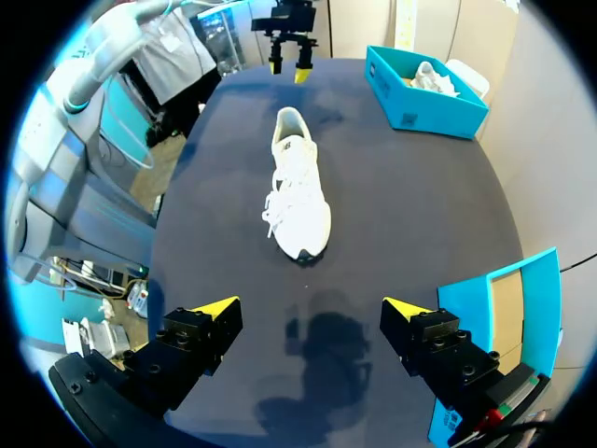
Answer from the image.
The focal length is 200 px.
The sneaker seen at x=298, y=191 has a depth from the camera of 29.8 centimeters.
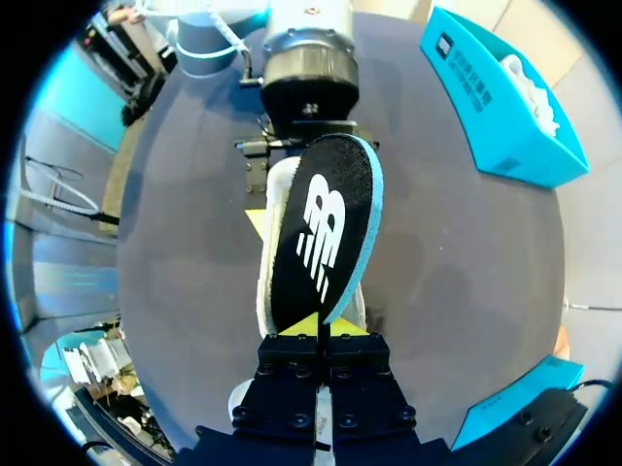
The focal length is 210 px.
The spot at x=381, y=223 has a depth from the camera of 23.6 centimeters.
